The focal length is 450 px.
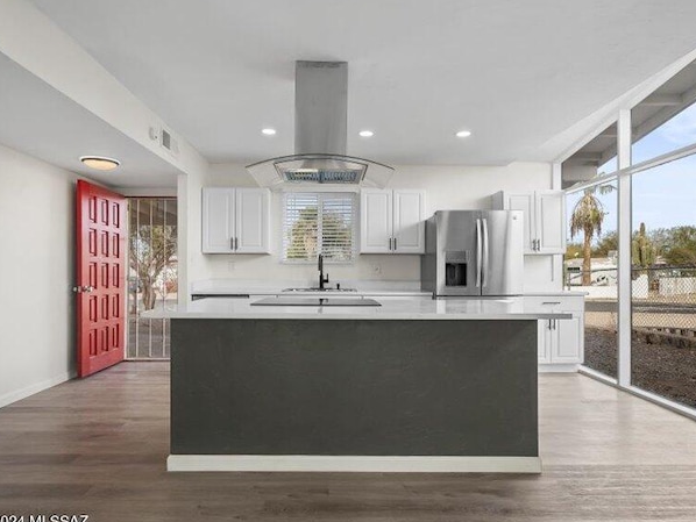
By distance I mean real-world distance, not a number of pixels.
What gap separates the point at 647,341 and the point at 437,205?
2.65 metres

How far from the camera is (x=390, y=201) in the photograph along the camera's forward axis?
207 inches

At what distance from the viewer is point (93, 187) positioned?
4.77 meters

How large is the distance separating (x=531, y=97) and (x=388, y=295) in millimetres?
2359

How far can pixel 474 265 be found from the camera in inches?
188

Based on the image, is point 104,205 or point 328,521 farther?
point 104,205

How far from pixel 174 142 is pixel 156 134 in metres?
0.39

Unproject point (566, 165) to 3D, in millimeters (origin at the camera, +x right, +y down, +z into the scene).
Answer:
(2652, -1159, 5486)

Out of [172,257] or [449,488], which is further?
[172,257]

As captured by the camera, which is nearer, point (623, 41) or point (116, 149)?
point (623, 41)

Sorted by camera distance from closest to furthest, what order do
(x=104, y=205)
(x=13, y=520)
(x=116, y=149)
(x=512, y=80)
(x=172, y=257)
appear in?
(x=13, y=520)
(x=512, y=80)
(x=116, y=149)
(x=104, y=205)
(x=172, y=257)

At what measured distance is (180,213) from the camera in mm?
4750

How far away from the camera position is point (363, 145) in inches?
189

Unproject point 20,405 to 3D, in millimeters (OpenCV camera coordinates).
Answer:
(-2710, 1194, 3703)

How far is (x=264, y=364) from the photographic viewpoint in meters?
2.55

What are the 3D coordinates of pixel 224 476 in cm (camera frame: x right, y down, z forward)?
(-68, 119, 246)

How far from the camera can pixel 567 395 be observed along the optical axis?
410 cm

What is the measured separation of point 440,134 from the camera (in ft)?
14.4

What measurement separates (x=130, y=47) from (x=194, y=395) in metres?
2.11

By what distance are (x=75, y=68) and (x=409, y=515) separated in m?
3.09

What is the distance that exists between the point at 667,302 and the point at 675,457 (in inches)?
73.7

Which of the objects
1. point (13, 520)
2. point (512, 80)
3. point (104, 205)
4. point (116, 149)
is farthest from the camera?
point (104, 205)

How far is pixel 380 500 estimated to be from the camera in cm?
221
